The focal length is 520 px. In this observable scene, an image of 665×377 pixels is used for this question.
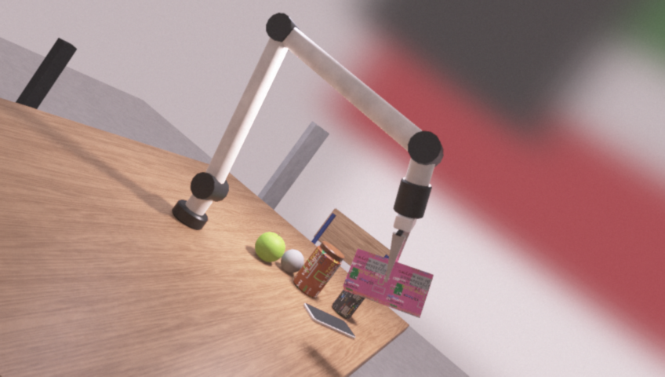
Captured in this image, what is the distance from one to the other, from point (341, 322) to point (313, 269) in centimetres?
15.8

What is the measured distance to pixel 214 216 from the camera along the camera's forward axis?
1.504m

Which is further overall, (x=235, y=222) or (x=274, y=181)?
(x=274, y=181)

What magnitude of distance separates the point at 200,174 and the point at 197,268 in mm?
275

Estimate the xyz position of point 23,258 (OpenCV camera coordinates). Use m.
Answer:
(-0.430, 0.098, 0.724)

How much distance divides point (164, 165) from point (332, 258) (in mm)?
633

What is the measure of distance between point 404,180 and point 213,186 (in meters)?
0.471

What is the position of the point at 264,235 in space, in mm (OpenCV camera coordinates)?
(-186, 128, 1426)

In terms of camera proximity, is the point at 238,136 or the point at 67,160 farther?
the point at 238,136

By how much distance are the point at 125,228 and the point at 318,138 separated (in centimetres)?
184.5

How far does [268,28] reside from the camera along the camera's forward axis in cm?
126.4

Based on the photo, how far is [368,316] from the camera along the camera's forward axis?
1.645 meters

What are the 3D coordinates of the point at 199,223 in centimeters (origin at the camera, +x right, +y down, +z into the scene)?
(-32.9, 8.6, 128.6)

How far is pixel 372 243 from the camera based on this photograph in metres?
2.918

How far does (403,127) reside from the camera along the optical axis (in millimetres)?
1088

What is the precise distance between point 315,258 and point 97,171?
1.925 feet

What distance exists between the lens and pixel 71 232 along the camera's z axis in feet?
2.880

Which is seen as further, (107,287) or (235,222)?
(235,222)

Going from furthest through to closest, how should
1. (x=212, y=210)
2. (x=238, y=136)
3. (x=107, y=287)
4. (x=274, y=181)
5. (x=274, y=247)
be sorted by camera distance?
(x=274, y=181) → (x=212, y=210) → (x=274, y=247) → (x=238, y=136) → (x=107, y=287)

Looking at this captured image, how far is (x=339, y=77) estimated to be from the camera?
1.172m

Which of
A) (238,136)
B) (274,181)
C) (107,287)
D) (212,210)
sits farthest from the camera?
(274,181)

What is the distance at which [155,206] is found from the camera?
4.125 feet

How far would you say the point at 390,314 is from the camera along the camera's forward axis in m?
1.858
